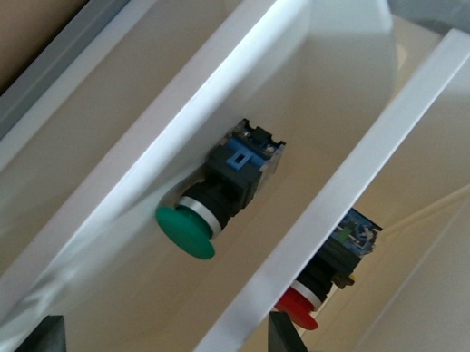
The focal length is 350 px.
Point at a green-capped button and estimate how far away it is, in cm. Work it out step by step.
Position in the image: (190, 228)
Endpoints: (160, 206), (214, 254)
Size in the image = √((214 - 160)² + (254 - 206)²) = 72 px
Real size ≈ 4.0 cm
Distance = focal length · real size / size in the image = 350 · 4.0 / 72 = 19.4 cm
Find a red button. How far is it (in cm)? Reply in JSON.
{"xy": [297, 305], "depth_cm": 23.0}
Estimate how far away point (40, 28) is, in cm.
16.8
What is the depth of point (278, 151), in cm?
19.6
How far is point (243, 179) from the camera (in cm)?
18.8
